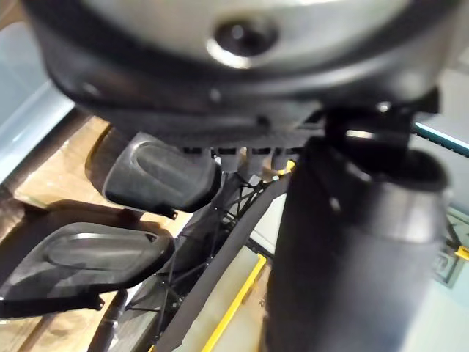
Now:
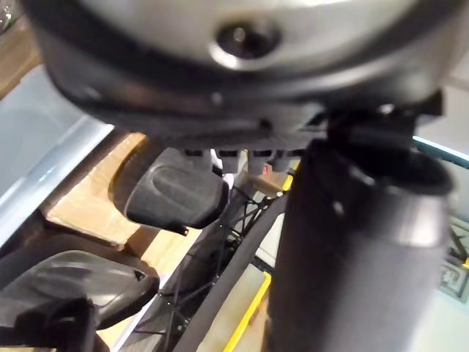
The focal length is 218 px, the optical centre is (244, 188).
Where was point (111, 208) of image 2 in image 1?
[89, 187]
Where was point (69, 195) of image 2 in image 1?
[39, 171]
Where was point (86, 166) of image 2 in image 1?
[57, 139]
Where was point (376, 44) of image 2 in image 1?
on the gripper
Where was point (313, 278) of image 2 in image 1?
on the gripper
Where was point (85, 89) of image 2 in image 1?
on the gripper
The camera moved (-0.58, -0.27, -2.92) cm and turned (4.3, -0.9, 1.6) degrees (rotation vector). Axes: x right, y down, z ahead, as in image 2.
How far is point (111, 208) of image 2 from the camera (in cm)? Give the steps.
Match in image 1: (89, 187)
Lens distortion: small
Without the rotation = (89, 187) rotated by (-4.3, 0.9, -1.6) degrees = (94, 208)
Shift in x = 94 - 111 = -17 px
Pixels from centre = 94 - 244 = -150 px
Depth = (focal length * move right - pixels from centre * move ahead) / shift = (218 * (-0.58) - (-150) * (-2.92)) / (-17) = (-126.44 - 438) / (-17) = -564.44 / (-17) = 33.2 cm
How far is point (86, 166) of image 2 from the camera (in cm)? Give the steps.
Match in image 1: (57, 139)
Lens distortion: small
Without the rotation = (57, 139) rotated by (-4.3, 0.9, -1.6) degrees = (64, 161)
Shift in x = 64 - 86 = -22 px
Pixels from centre = 64 - 244 = -180 px
Depth = (focal length * move right - pixels from centre * move ahead) / shift = (218 * (-0.58) - (-180) * (-2.92)) / (-22) = (-126.44 - 525.6) / (-22) = -652.04 / (-22) = 29.6 cm
